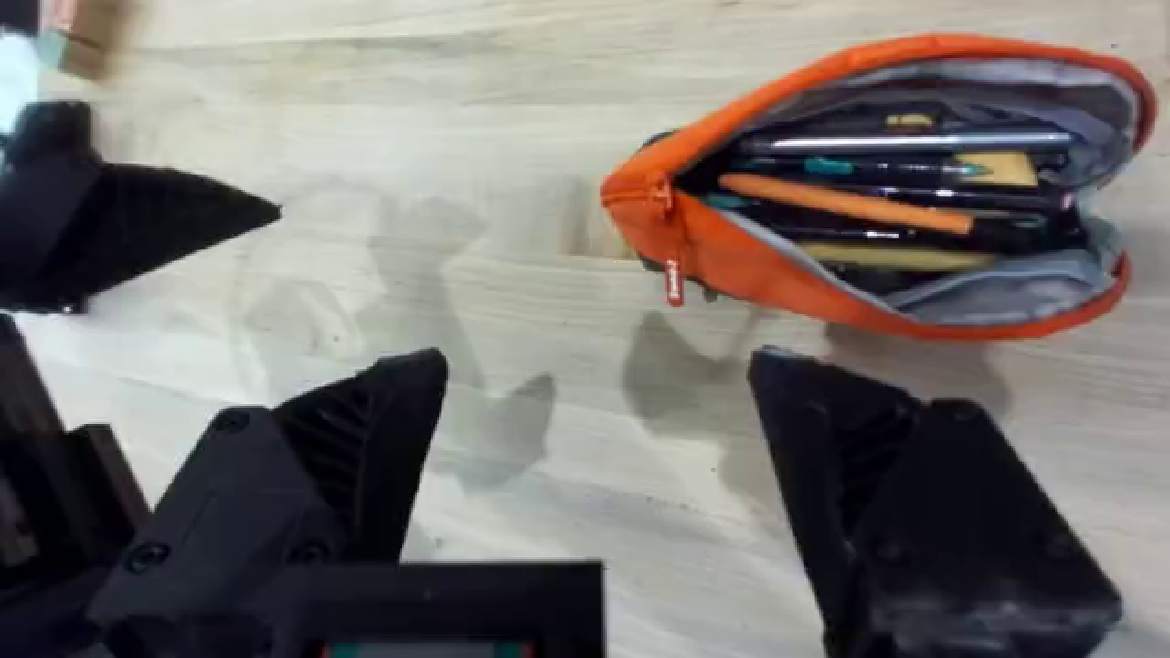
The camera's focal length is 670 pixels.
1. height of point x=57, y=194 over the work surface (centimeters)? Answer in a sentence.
It's 22.6 cm up.
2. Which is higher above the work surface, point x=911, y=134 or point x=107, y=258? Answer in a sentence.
It's point x=107, y=258.
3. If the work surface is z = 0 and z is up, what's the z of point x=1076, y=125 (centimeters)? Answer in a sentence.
It's 4.1 cm up.
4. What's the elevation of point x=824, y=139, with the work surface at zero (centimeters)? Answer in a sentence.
It's 3.9 cm up.
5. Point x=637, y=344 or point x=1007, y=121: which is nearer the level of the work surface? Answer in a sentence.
It's point x=637, y=344.
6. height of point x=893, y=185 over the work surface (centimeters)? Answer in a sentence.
Its height is 3.3 cm.
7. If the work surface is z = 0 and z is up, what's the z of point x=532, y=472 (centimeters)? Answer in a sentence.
It's 0.0 cm up.
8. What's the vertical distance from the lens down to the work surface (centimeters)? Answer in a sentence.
The camera is at 37.4 cm.
